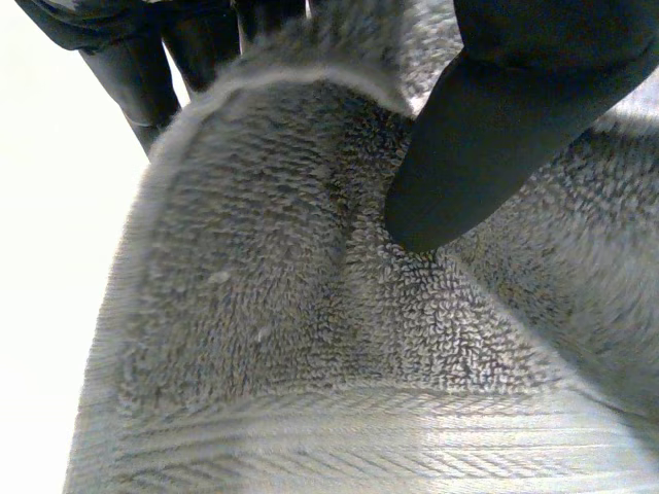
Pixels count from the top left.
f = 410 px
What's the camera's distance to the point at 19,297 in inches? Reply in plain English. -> Looks like 17.1 in.
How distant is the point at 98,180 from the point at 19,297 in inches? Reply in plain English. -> It comes to 6.5 in.
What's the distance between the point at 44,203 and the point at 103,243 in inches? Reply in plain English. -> About 3.2 in, straight-line.
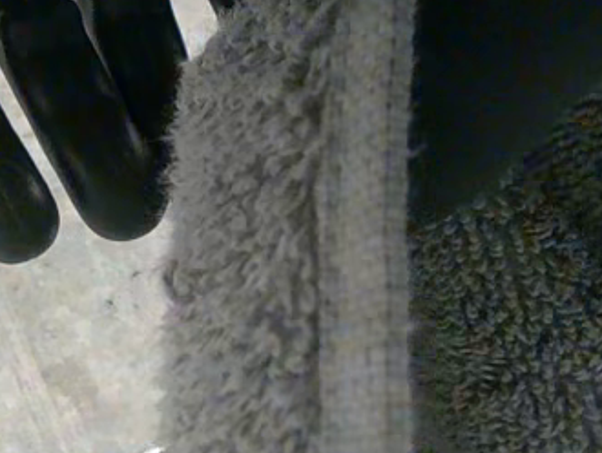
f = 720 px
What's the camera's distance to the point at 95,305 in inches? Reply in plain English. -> Looks like 26.7 in.
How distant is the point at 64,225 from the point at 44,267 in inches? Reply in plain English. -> It comes to 1.8 in.
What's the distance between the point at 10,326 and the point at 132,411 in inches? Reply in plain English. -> About 5.9 in, straight-line.
